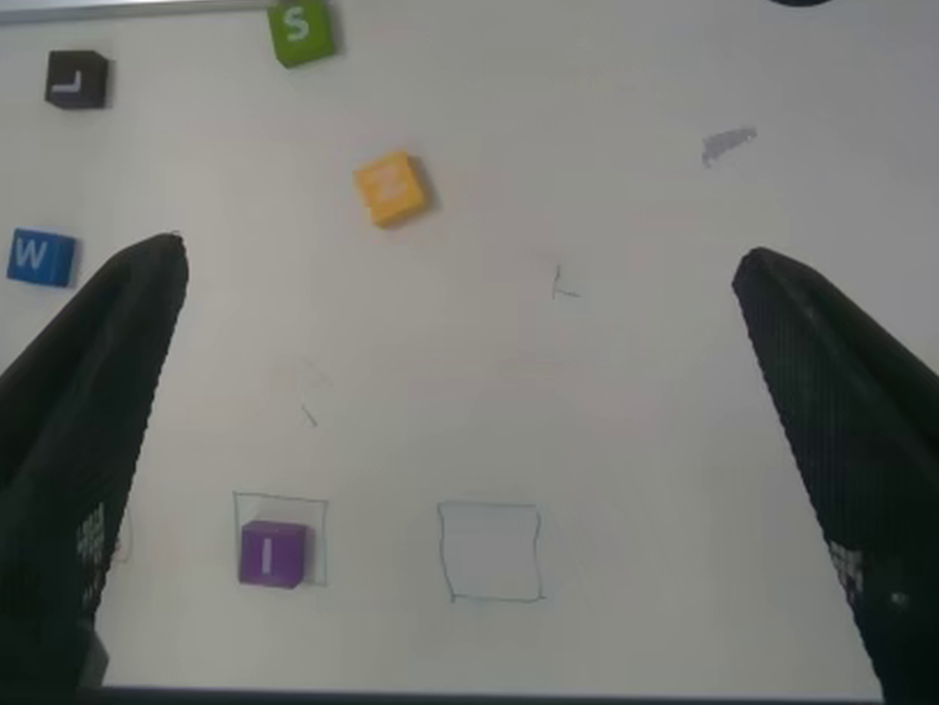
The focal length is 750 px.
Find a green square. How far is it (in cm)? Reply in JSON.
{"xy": [302, 35], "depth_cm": 39.5}
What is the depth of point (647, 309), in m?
0.368
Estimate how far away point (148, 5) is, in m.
0.419
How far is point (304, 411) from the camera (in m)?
0.397
